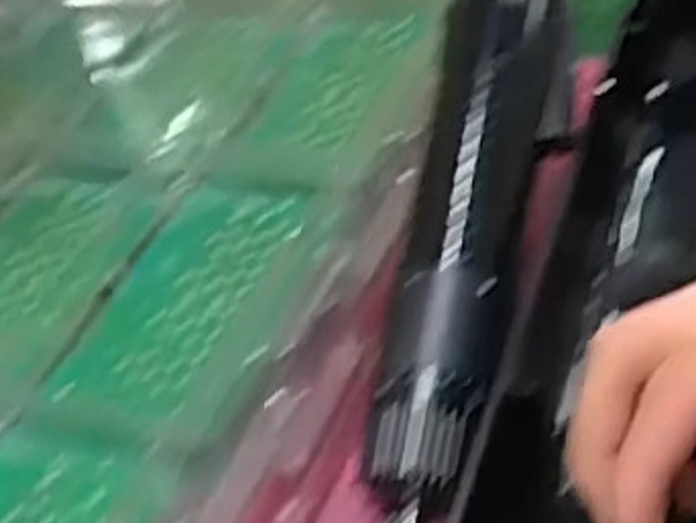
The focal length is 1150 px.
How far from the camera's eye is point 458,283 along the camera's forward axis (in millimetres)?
327

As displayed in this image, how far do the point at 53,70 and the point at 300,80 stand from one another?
0.114 m

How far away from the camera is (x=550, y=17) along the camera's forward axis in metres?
0.371

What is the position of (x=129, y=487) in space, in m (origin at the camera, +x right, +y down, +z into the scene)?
(-0.059, 0.061, 0.308)

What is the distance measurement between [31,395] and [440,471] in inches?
4.90

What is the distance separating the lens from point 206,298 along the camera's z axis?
36.1 centimetres

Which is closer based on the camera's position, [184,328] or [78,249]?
[184,328]

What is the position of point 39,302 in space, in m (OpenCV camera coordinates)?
(-0.102, 0.014, 0.381)

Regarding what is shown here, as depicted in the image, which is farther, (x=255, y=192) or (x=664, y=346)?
(x=255, y=192)

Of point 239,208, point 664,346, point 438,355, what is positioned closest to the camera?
point 664,346

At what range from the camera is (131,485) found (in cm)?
30.8

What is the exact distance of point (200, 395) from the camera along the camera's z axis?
0.330 metres

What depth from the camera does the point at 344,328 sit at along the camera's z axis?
34.0 cm

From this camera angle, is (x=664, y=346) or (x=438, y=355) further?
(x=438, y=355)

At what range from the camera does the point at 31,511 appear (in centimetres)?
30.5

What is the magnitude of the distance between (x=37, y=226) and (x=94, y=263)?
39mm

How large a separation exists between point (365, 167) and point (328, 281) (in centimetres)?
6.0

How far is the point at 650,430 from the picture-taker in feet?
0.912

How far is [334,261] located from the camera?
34.1 cm

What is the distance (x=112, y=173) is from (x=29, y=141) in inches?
1.81

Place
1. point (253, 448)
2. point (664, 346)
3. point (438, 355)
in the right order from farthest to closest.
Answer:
point (438, 355) → point (253, 448) → point (664, 346)

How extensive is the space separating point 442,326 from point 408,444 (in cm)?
4.9

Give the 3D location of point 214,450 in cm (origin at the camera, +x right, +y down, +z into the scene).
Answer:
(-3.6, 5.2, 31.2)
